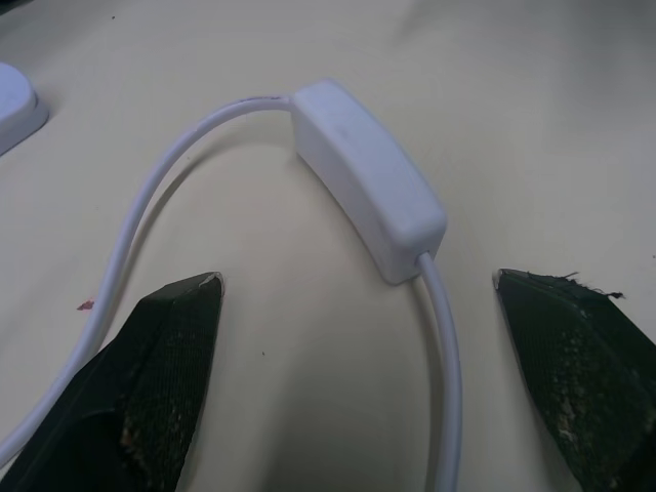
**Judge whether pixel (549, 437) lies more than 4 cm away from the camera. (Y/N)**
Y.

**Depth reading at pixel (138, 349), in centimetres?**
6.5 cm.

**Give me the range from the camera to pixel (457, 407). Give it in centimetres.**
8.7 cm.

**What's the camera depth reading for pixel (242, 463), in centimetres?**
8.5 cm.

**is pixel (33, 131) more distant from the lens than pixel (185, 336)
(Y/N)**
Y.

